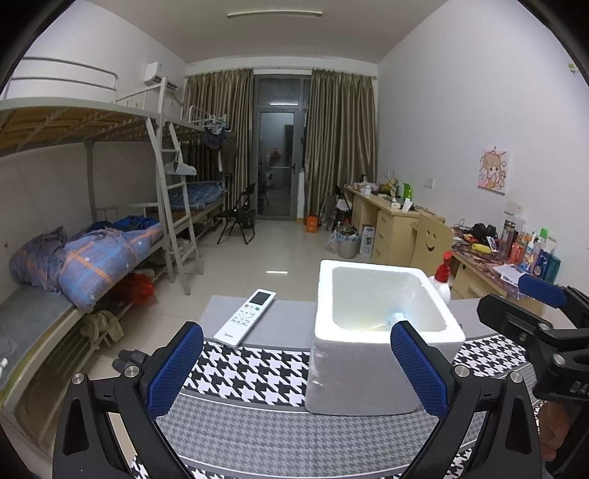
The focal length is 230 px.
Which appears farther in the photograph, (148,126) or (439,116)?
(439,116)

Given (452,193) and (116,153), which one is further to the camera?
(116,153)

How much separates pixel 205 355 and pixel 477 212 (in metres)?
1.886

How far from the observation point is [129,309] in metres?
1.457

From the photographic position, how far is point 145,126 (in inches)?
58.00

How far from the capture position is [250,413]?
260mm

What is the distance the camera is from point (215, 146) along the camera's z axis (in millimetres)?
2504

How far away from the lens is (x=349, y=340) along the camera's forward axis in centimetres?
20.1

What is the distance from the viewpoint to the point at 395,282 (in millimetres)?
344

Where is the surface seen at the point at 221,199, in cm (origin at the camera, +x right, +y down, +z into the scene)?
(-117.6, -89.9, 337.4)

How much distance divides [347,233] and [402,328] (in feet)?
8.474

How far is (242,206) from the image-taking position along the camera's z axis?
320.5cm

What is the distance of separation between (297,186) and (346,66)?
2.419 m

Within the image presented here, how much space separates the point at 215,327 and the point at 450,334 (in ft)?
1.338

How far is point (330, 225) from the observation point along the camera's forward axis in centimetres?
347.9

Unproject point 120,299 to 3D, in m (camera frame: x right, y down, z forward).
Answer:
(-1.355, 0.327, 1.337)

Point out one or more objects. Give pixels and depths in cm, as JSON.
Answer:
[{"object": "foam box", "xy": [368, 339], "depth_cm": 20.0}, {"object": "white remote control", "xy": [250, 317], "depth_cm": 43.8}]

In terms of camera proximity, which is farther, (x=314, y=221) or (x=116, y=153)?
(x=314, y=221)
